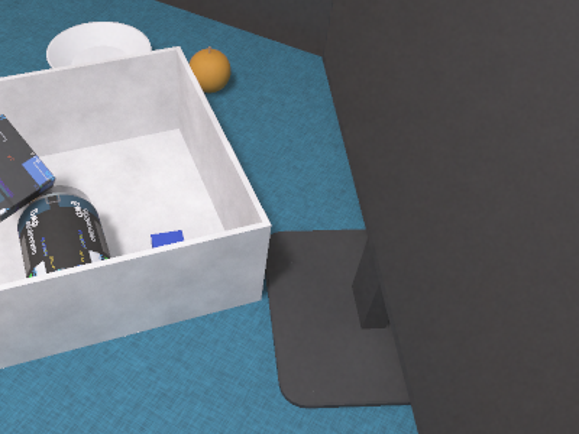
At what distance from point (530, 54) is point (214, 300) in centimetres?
39.1

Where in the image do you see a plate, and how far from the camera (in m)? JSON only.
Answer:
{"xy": [94, 44], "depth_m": 0.938}

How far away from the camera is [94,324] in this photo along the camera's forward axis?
1.879 feet

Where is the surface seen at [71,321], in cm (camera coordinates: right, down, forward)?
(-20.7, 9.9, 55.5)

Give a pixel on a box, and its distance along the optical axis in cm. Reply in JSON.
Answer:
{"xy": [0, 167], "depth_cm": 57.4}

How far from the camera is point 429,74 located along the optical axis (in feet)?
1.457

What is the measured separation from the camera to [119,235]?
69.3 centimetres

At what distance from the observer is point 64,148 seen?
0.773m

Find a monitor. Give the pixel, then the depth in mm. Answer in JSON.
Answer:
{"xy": [552, 181], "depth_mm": 300}

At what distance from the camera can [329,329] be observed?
63.1 centimetres

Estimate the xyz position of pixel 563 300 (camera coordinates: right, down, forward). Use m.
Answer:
(0.120, 0.038, 0.288)

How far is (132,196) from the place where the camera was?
29.02 inches

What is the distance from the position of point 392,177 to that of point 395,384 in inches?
8.29

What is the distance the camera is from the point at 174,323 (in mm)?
624

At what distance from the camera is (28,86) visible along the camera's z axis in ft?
2.275
